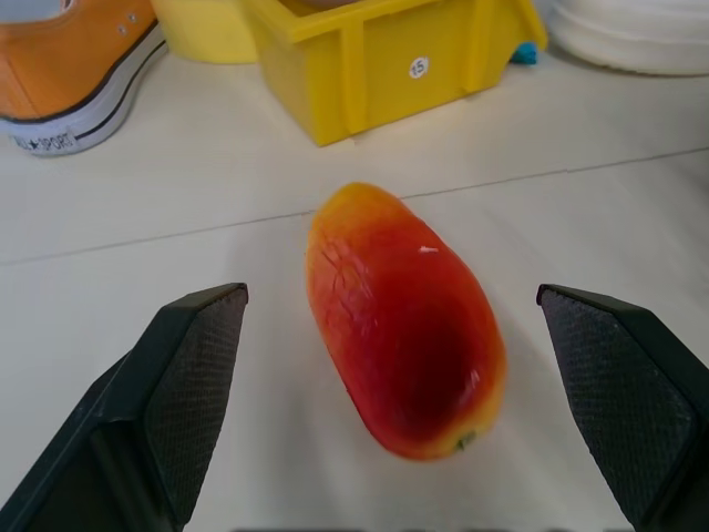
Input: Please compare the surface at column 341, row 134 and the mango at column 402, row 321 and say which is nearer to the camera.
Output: the mango at column 402, row 321
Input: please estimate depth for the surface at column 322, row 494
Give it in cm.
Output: I'd say 14 centimeters.
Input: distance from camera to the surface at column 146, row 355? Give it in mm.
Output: It's 67 millimeters away.
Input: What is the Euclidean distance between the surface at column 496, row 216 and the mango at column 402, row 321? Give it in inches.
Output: ~4 inches
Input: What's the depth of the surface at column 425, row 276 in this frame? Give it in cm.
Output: It's about 14 centimeters away.
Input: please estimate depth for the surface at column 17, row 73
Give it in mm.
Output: It's roughly 246 millimeters from the lens.
